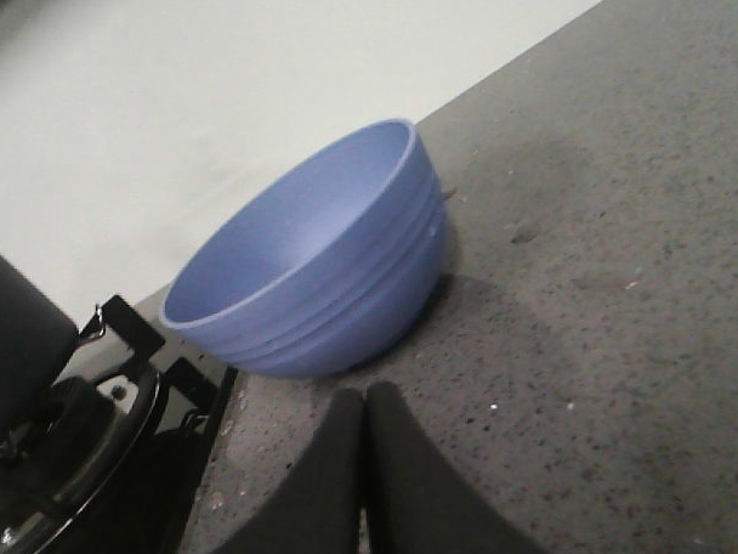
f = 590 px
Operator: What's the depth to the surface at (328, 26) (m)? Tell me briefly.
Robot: In this image, the depth of the surface at (328, 26) is roughly 0.524 m.
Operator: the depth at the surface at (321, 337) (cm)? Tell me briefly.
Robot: From where the picture was taken, the surface at (321, 337) is about 23.1 cm away.
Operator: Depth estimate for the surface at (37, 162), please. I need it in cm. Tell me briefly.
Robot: From the lens, the surface at (37, 162) is about 59.1 cm away.
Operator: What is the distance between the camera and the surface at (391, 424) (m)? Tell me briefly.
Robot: In this image, the depth of the surface at (391, 424) is roughly 0.095 m.
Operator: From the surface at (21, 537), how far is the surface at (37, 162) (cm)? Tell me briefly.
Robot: Between the surface at (21, 537) and the surface at (37, 162), the distance is 39.5 cm.
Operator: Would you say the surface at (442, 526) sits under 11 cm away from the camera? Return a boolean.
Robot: true
